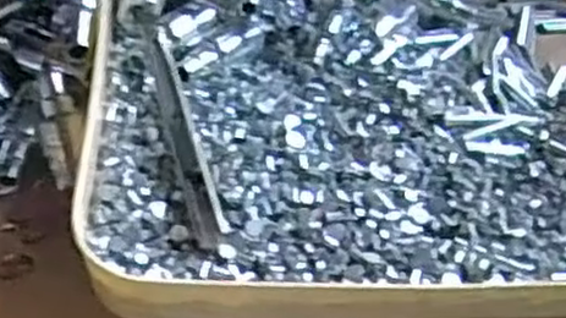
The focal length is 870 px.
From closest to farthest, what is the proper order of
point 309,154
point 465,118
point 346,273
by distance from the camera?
point 346,273 → point 309,154 → point 465,118

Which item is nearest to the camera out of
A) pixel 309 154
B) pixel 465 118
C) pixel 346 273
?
pixel 346 273

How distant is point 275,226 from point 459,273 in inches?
2.85

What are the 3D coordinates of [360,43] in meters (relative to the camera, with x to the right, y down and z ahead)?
(0.038, -0.057, 0.429)

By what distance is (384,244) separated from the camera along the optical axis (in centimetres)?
33.4

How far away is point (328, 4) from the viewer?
440 mm

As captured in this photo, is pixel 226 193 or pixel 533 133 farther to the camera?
pixel 533 133

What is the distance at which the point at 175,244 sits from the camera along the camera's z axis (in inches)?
12.97

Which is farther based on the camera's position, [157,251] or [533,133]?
[533,133]

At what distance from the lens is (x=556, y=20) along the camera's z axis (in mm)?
472

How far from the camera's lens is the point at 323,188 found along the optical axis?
35.0 centimetres

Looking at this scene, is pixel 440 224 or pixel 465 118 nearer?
pixel 440 224

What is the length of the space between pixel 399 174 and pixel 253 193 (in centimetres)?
6.3

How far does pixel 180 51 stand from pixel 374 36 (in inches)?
3.93

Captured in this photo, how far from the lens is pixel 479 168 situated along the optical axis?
1.214 feet

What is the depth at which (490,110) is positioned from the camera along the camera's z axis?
1.343ft

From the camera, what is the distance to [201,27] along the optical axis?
0.414 m

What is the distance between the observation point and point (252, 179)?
0.352 metres

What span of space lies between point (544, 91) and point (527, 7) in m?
0.069

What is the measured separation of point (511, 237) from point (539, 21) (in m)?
0.179

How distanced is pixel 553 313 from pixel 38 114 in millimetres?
229

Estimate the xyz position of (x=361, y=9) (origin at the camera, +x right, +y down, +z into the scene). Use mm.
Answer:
(40, -76, 441)

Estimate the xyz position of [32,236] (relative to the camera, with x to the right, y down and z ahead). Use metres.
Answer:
(-0.102, 0.032, 0.354)
